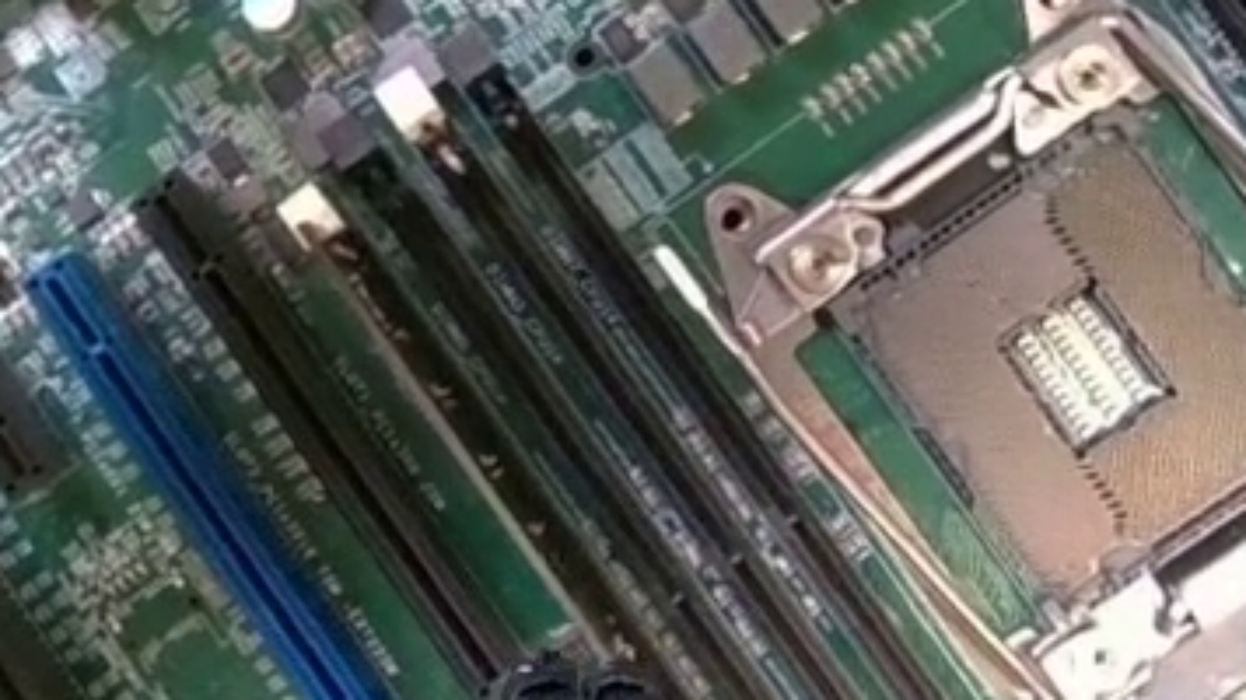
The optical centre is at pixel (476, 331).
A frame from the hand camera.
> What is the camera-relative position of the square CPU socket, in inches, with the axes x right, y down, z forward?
(3.4, 0.1, 7.8)
